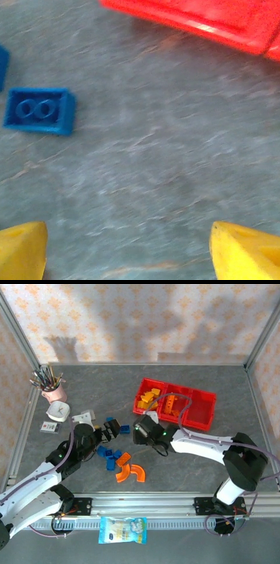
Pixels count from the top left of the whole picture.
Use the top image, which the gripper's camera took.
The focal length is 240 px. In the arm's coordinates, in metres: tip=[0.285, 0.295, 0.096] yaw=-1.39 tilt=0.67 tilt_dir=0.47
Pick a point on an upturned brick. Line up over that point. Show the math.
Upturned brick: pixel (40, 110)
Spot straight below the gripper: (153, 213)
Offset right in the image ≈ -0.081 m
Offset up in the image ≈ 0.075 m
Image right, in the arm's axes = (cos(yaw), sin(yaw)) = (cos(-1.39), sin(-1.39)) = (0.180, -0.984)
Image up, in the arm's axes = (-sin(yaw), cos(yaw)) = (0.984, 0.180)
Move = offset right * image right + offset up * image up = -0.081 * (0.180, -0.984) + 0.075 * (0.984, 0.180) = (0.059, 0.093) m
Target = tip + move = (0.285, 0.295) + (0.059, 0.093) = (0.344, 0.388) m
Length of the move = sqrt(0.059^2 + 0.093^2) = 0.110 m
Lined up to begin with (within 0.02 m)? 0.110 >= 0.02, so no
